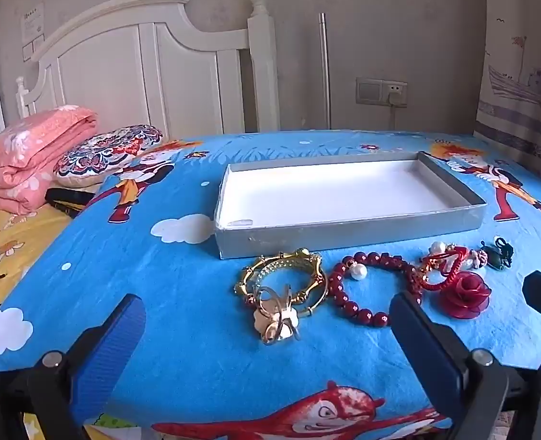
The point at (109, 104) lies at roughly 108 cm from the camera.
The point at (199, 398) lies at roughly 16 cm from the camera.
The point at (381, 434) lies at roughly 14 cm from the camera.
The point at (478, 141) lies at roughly 58 cm from the camera.
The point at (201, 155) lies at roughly 54 cm from the camera.
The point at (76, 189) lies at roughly 71 cm from the camera.
